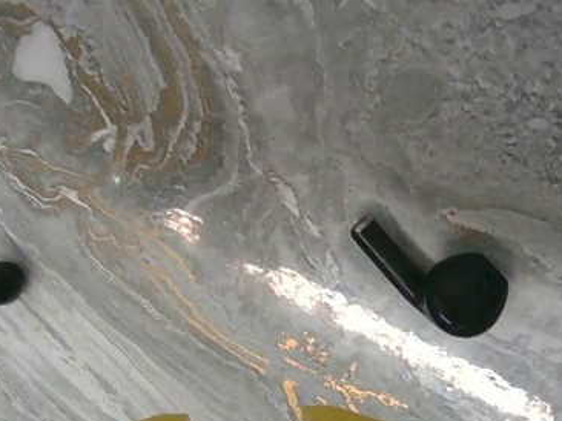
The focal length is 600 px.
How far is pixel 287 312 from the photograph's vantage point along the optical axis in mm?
146

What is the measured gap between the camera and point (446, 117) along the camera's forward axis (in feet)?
0.387

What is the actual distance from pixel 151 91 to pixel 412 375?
9.0 cm

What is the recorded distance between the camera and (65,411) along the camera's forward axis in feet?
0.637

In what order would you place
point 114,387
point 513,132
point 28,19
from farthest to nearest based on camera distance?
point 114,387
point 28,19
point 513,132

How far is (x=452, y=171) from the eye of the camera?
12.0cm

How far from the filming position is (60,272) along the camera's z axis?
176 millimetres

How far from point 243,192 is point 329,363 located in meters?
0.046

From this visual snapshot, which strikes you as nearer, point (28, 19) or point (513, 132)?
point (513, 132)

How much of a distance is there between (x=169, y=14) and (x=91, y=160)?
0.046m

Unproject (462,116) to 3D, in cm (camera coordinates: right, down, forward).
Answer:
(3.4, -1.8, 11.7)

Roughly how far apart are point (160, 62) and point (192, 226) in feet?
0.134

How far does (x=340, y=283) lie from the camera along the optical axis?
0.138 meters

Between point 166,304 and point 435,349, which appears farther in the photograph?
point 166,304

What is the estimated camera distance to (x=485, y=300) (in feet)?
0.383

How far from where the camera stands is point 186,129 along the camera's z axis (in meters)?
0.143

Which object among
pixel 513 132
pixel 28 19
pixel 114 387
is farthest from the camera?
pixel 114 387

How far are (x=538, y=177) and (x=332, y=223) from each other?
0.139 feet

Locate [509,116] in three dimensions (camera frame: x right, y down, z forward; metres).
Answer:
(0.042, -0.017, 0.113)

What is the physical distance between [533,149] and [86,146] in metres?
0.108

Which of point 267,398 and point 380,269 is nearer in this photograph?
point 380,269

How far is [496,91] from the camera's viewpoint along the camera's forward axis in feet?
0.371

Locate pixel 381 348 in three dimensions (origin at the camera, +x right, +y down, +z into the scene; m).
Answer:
(0.023, 0.031, 0.138)
